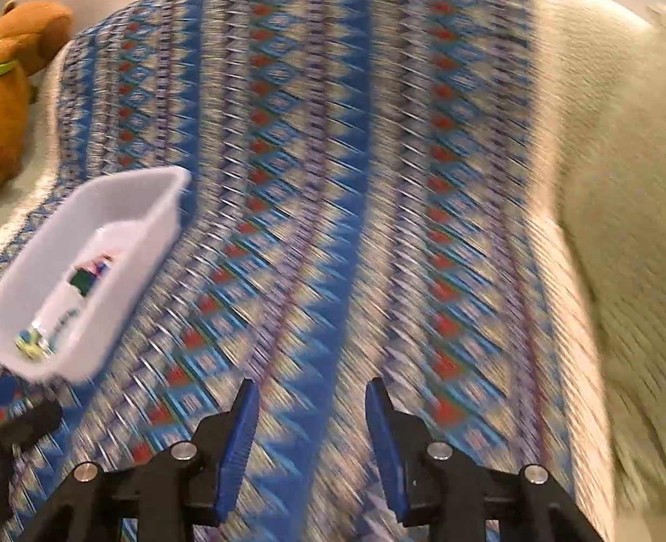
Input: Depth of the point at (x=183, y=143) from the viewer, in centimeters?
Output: 37.3
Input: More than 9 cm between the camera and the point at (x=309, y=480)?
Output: yes
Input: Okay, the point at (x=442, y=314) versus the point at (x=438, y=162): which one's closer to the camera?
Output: point at (x=442, y=314)
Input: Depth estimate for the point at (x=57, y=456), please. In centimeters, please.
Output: 17.8
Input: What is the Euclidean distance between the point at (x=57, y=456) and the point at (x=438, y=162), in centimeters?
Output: 47.7
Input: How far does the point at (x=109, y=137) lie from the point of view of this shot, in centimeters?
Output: 38.2
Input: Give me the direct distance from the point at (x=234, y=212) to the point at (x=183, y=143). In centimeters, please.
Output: 11.9
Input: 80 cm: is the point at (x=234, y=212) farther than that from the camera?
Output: no
